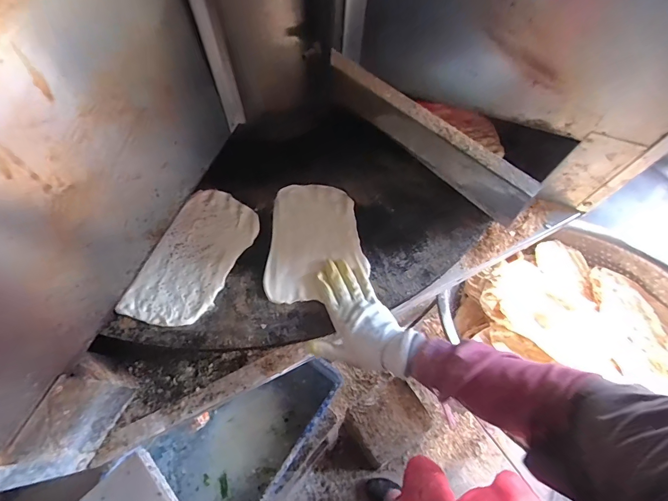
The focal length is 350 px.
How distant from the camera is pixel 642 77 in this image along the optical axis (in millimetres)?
560

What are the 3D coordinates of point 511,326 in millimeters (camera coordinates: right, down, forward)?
(406, 173, 810)

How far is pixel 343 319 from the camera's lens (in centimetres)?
50.0

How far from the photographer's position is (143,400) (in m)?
0.531

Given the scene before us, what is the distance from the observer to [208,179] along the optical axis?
61.5cm

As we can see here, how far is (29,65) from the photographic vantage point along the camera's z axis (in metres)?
0.253

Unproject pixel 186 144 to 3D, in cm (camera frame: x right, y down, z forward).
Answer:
(-18.7, -13.5, 45.2)

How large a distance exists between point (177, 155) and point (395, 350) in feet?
1.200

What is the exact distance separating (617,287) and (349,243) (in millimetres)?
797

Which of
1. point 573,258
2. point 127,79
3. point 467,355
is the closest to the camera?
point 127,79

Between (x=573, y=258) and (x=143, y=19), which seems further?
(x=573, y=258)

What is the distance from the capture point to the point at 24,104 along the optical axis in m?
0.256

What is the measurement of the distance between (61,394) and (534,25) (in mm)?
727

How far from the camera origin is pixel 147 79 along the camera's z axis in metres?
0.361

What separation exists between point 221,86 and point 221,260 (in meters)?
0.253

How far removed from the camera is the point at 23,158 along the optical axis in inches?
10.42

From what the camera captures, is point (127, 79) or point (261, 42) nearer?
point (127, 79)

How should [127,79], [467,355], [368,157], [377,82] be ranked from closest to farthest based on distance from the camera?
[127,79] → [467,355] → [377,82] → [368,157]

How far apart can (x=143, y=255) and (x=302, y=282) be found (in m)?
0.223

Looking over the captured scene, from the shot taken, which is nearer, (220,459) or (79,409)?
(79,409)

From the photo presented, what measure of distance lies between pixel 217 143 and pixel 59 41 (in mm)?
256

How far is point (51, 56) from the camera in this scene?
265mm

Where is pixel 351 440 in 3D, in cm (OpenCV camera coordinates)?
(6.3, 66.9, 125.0)
